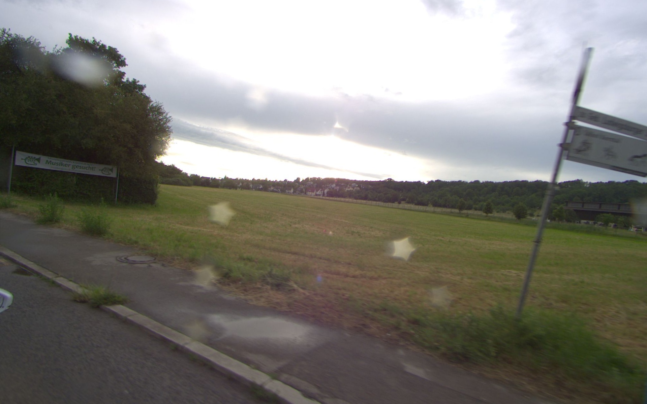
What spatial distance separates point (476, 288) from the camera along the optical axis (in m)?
7.11

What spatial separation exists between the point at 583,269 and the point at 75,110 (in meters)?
24.5

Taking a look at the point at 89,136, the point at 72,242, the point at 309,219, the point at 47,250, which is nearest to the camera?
the point at 47,250

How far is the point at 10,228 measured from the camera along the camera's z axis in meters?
8.68

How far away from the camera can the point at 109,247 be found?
7265 millimetres

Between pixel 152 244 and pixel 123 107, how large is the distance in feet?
54.5

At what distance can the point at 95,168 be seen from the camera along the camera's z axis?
19.7 meters

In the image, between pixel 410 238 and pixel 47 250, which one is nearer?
pixel 47 250

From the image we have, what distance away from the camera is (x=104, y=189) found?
20717 mm

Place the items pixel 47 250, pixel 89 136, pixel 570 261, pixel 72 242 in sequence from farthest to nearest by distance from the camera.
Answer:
pixel 89 136
pixel 570 261
pixel 72 242
pixel 47 250

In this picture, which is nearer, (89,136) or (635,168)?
(635,168)

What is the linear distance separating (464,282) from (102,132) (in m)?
19.8

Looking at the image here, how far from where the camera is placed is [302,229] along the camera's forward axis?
19821mm

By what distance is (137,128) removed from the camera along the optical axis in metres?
20.4

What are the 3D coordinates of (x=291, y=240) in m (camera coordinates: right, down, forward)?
(-1.13, 0.97, 11.29)

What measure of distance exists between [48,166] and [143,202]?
20.3ft

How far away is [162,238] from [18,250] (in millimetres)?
3045

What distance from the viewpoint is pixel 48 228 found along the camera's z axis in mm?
9086

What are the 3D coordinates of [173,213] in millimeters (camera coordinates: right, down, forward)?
(-9838, 140, 21508)

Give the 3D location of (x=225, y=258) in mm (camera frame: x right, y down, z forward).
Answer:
(-2136, 991, 7176)

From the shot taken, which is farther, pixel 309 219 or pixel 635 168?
pixel 309 219

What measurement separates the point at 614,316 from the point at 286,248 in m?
7.25

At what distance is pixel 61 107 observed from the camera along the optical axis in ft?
53.5
